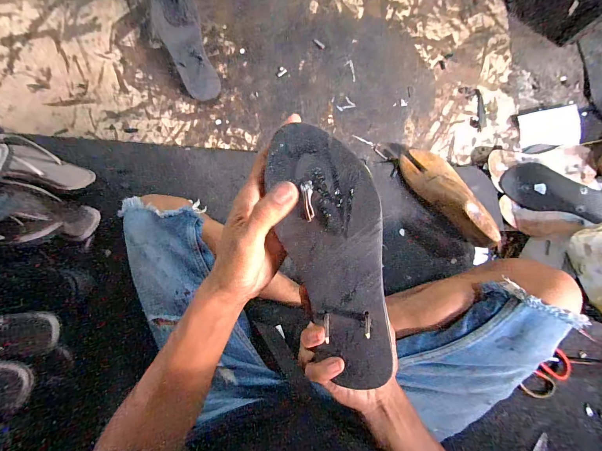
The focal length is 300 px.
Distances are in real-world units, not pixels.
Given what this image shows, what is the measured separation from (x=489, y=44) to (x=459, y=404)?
0.700m

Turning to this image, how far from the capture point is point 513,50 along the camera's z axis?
63.1cm

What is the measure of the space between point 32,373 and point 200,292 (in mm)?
402

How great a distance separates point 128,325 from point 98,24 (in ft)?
2.091

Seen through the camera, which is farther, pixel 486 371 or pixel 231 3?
pixel 231 3

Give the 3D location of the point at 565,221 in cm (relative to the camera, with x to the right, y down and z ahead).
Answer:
(50.5, -0.8, 56.5)

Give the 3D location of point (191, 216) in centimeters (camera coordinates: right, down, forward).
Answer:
(-17.4, -1.5, 46.9)

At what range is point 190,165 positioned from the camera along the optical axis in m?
0.599

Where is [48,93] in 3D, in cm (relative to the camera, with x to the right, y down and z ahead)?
(-53.4, -28.0, 62.4)

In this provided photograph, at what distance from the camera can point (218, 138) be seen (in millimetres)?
612

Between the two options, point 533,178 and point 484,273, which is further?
point 533,178

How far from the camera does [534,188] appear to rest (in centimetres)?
56.7

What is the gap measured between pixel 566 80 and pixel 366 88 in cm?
42.8

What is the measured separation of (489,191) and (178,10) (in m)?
0.701

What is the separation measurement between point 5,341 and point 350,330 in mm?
529

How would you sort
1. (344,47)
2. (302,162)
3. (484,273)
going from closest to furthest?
1. (302,162)
2. (484,273)
3. (344,47)

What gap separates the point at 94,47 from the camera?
0.637 meters

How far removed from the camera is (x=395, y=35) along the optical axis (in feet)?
2.097

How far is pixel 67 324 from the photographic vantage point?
50.4 cm

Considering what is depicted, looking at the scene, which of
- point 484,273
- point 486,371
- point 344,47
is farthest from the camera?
point 344,47

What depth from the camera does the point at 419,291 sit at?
46.6 centimetres

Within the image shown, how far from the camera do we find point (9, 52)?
628 millimetres
